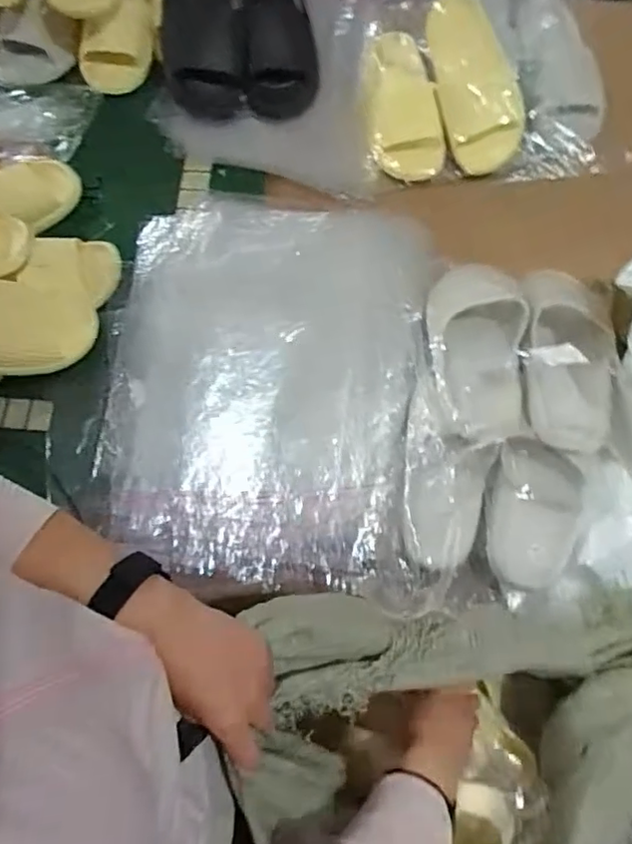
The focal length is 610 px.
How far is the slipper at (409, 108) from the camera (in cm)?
87.5
